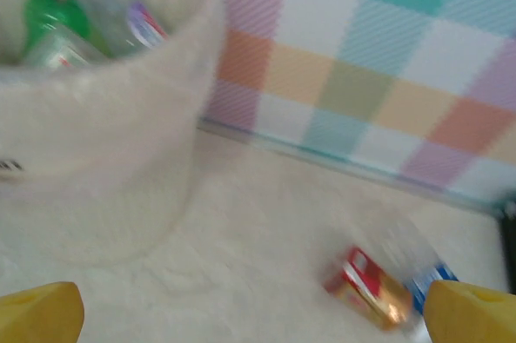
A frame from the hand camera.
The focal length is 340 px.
(1) Is the gripper's horizontal pixel coordinate smaller or larger than the red gold can @ x=372, y=286's, when x is measured from the right edge of the camera image? Return JSON.
Solution: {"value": "larger"}
(2) Would telling the robot to swing its gripper leftward in the camera frame send it toward it or away from it, with respect to the red gold can @ x=372, y=286? Return JSON.
Solution: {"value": "away from it"}
